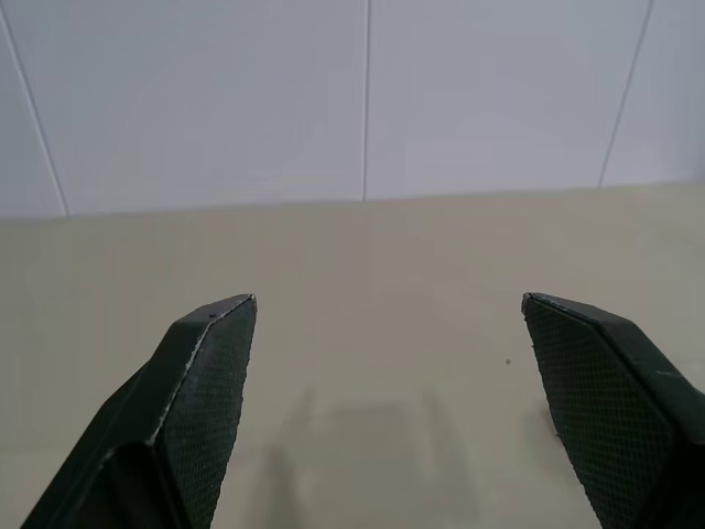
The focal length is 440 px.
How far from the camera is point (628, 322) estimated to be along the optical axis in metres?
0.08

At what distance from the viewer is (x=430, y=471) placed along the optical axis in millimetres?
220

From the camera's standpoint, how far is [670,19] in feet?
1.67

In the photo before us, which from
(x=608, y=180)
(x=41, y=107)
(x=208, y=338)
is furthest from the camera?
(x=608, y=180)

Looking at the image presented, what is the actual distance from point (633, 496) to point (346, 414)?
0.642ft

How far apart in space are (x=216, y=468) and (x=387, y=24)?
1.598 feet

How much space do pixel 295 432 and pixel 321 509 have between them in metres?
0.04

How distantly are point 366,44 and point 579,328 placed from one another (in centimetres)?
46.4

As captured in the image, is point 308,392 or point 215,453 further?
point 308,392

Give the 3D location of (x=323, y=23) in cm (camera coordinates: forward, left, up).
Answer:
(44.8, 2.9, 25.7)

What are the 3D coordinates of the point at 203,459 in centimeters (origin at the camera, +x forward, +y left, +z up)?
(7.1, 2.4, -3.1)

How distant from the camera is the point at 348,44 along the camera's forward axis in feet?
1.52

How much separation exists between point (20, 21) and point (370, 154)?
37.1 centimetres

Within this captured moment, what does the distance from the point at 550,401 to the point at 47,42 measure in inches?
20.98

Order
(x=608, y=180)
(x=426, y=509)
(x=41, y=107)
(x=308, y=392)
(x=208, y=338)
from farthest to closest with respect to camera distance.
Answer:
(x=608, y=180) → (x=41, y=107) → (x=308, y=392) → (x=426, y=509) → (x=208, y=338)

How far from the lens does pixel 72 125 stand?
18.13 inches

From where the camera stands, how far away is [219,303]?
0.306ft

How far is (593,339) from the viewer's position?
0.07m

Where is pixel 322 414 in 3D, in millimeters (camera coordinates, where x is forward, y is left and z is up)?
(249, 17, -83)

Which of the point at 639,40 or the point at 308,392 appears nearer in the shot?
the point at 308,392

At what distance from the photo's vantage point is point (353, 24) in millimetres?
453

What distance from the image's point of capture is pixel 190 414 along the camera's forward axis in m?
0.07

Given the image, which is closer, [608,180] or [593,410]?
[593,410]
